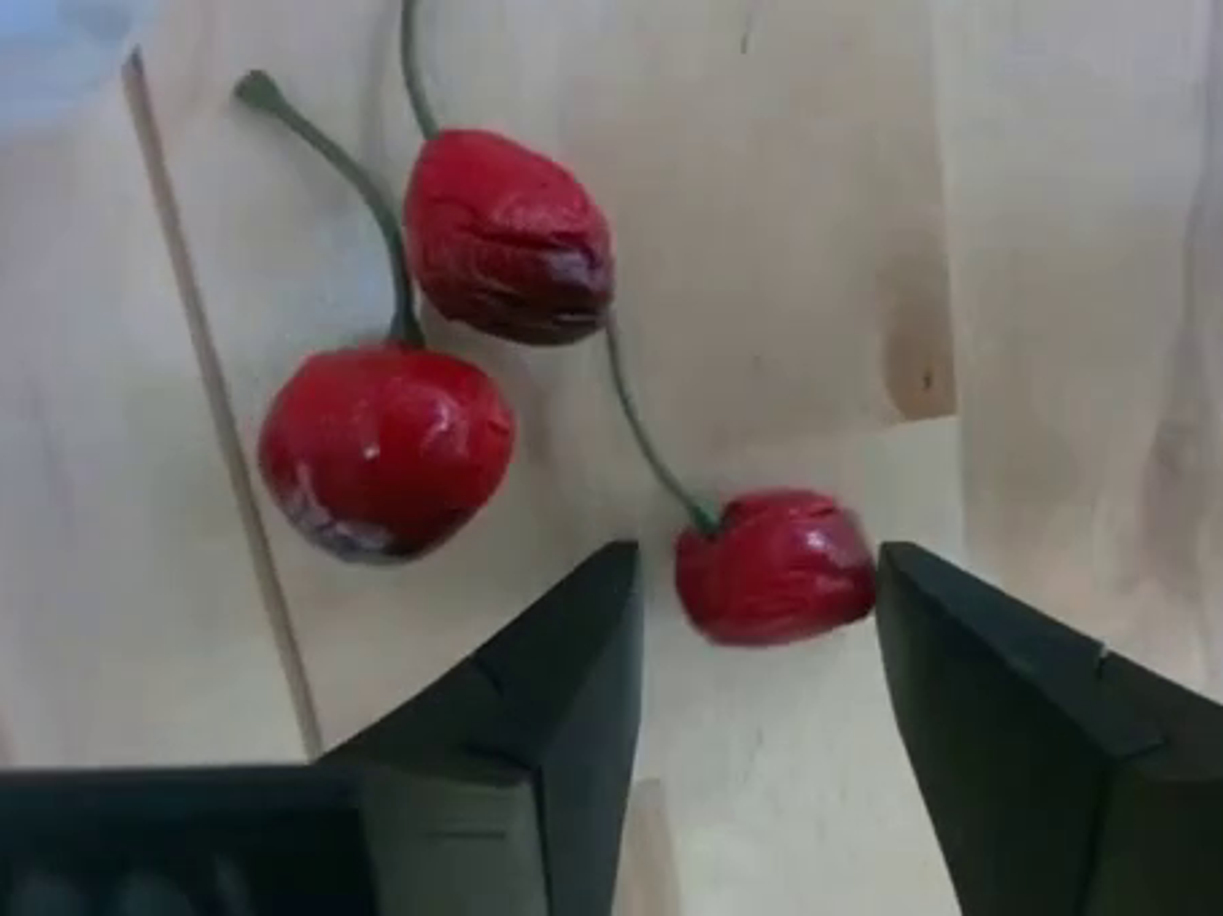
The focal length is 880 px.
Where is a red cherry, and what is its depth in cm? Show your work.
Position in the image: (389, 432)
Edges: (298, 530), (465, 362)
Apparent size = √((465 − 298)² + (530 − 362)²) = 237 px
True size ≈ 2.3 cm
Distance = focal length × true size / apparent size = 880 × 2.3 / 237 = 8.5 cm
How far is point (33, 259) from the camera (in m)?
0.091
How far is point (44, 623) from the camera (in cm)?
10.0
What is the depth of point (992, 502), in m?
0.111
